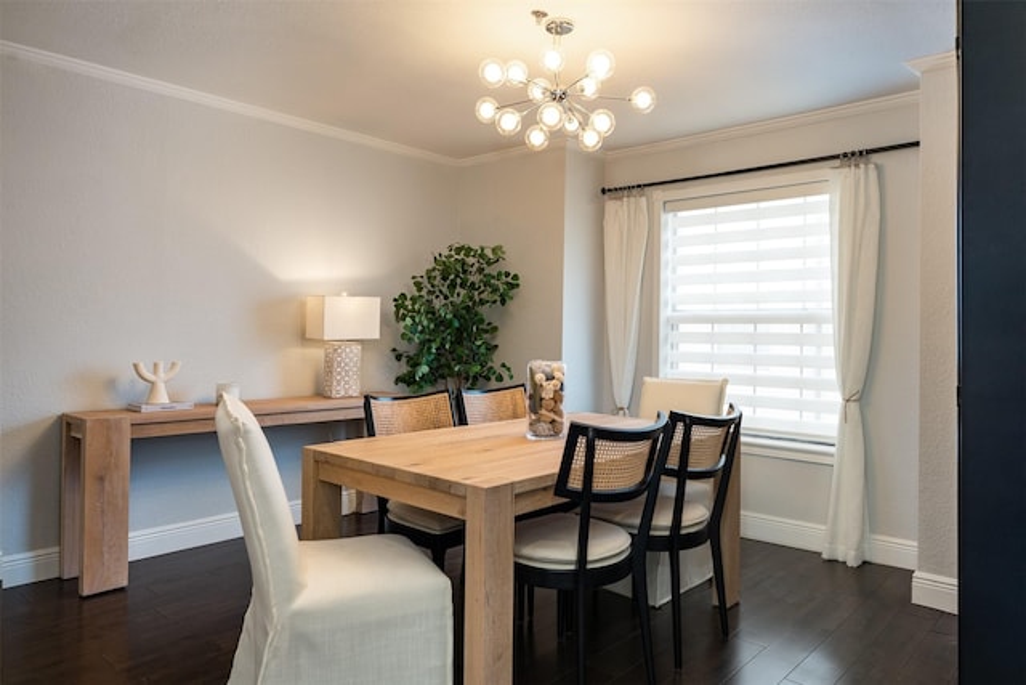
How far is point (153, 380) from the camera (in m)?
3.439
